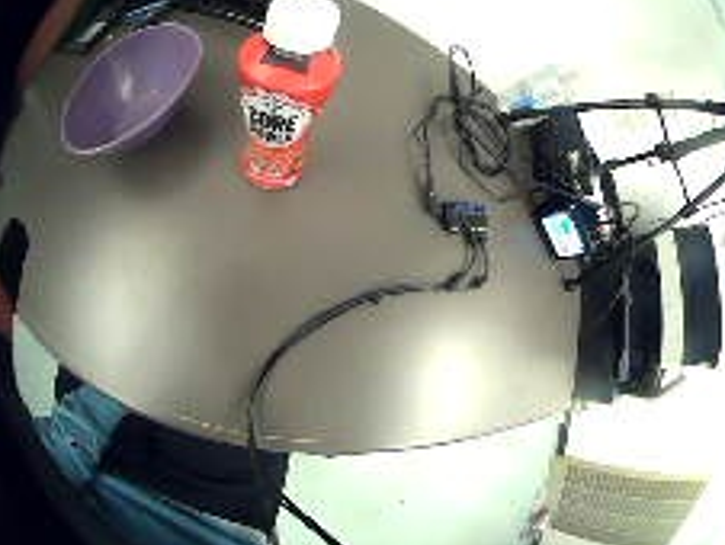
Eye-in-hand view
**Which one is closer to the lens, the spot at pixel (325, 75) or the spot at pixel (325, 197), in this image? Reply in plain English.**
Comparing the spot at pixel (325, 75) and the spot at pixel (325, 197), the smaller distance from the camera belongs to the spot at pixel (325, 75).

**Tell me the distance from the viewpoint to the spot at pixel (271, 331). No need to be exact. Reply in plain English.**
From the viewpoint of this photo, the spot at pixel (271, 331) is 24 cm away.

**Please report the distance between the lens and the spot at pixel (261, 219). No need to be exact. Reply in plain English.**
The spot at pixel (261, 219) lies at roughly 25 cm from the camera.

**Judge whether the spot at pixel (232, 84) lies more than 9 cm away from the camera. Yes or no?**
Yes.

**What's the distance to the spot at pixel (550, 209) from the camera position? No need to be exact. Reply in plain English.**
From the lens, the spot at pixel (550, 209) is about 41 cm away.

